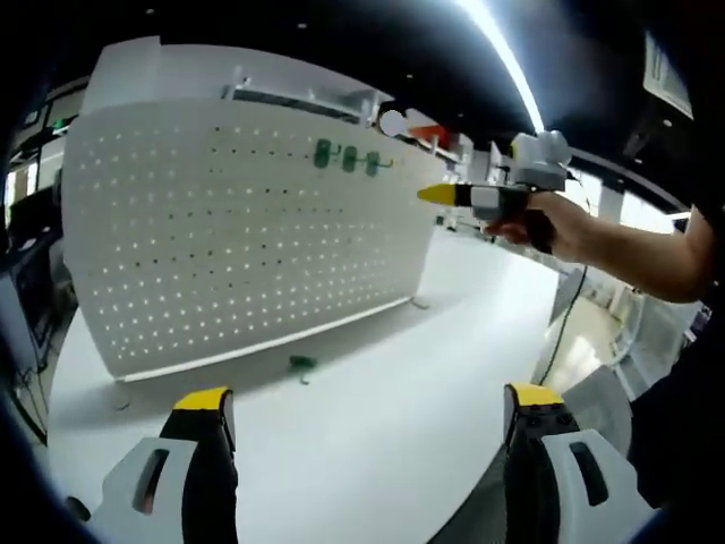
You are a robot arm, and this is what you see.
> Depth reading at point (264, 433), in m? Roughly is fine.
0.23 metres
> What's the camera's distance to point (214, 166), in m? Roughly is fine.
0.22 metres
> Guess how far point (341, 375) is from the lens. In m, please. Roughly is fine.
0.36 metres
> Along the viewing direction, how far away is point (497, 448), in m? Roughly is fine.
0.24 metres
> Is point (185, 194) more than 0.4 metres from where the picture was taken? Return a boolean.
false
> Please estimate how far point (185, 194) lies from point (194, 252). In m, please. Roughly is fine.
0.07 metres
